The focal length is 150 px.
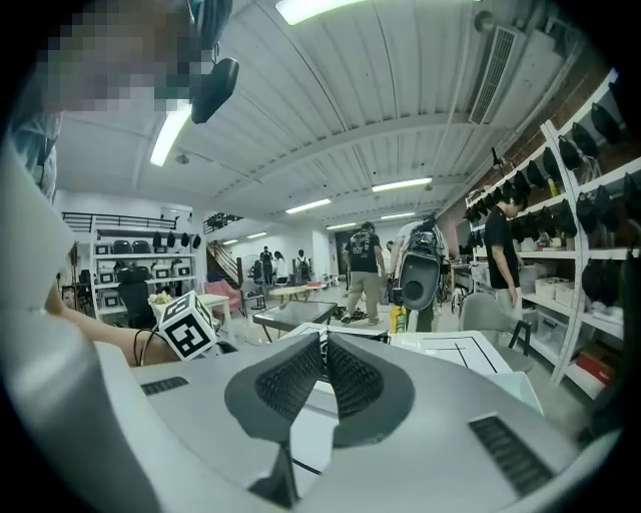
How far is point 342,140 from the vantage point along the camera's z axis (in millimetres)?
1815

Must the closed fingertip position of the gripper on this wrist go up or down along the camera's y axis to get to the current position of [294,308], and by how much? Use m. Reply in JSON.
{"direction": "down", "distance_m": 0.467}

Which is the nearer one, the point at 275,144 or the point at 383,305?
the point at 275,144

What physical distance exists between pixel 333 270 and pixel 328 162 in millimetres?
3279

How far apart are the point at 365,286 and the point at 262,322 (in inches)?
65.29

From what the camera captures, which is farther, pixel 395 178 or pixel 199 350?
pixel 395 178

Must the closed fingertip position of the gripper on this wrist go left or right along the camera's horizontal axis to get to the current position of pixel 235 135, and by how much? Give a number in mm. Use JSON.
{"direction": "left", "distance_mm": 1243}

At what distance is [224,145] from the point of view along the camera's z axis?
1.697m

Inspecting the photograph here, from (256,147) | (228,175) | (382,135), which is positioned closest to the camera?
(382,135)

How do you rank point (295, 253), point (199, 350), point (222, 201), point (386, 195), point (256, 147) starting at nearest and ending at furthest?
point (199, 350) → point (256, 147) → point (222, 201) → point (386, 195) → point (295, 253)

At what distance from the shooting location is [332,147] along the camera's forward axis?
1895 mm

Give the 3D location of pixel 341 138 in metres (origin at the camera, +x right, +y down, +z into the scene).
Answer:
(0.229, -1.724, 1.817)

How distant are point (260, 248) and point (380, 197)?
4.144 meters

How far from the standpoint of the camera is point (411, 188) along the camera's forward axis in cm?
362.0

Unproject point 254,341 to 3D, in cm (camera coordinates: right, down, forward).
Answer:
(-113.8, 133.7, 213.7)

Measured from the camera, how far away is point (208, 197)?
3.077 metres

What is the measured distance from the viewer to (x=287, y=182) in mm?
3140

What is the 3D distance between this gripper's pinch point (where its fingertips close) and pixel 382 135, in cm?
245.5

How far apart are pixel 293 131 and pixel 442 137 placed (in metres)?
2.370

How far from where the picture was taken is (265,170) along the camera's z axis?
2.398 metres

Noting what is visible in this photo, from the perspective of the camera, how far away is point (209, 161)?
1690 millimetres

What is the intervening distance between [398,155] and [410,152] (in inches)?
9.13

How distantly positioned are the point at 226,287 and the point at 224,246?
98.67 inches

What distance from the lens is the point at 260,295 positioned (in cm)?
339.4

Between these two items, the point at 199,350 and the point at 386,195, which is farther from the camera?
the point at 386,195

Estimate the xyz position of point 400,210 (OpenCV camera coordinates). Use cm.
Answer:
(251.2, -160.7, 461.3)

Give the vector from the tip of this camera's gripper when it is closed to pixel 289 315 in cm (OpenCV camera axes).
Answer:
(-31.1, 45.8, 119.3)
